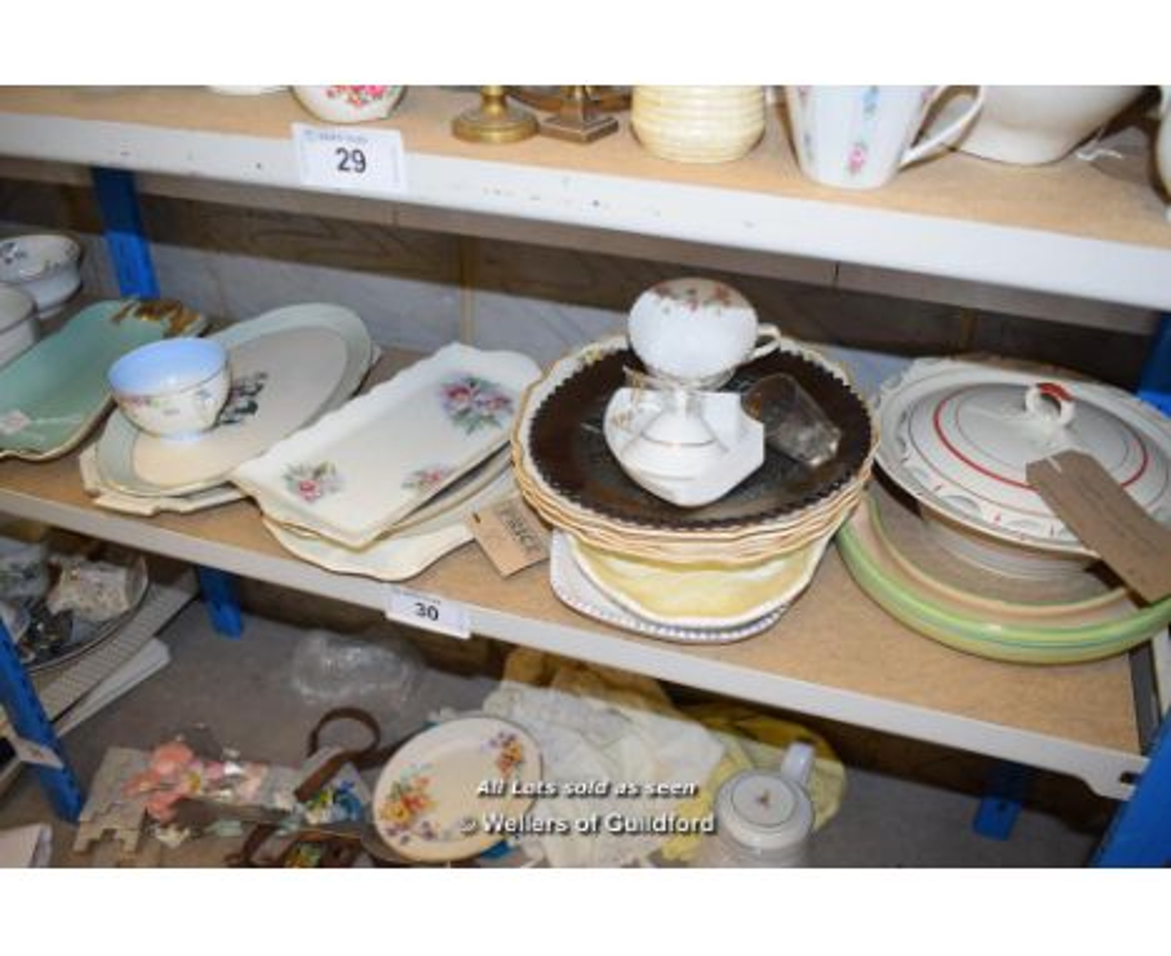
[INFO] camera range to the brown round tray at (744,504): 88cm
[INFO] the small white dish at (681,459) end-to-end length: 10cm
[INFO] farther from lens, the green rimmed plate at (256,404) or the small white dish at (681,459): The green rimmed plate
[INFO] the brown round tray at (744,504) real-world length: 23cm
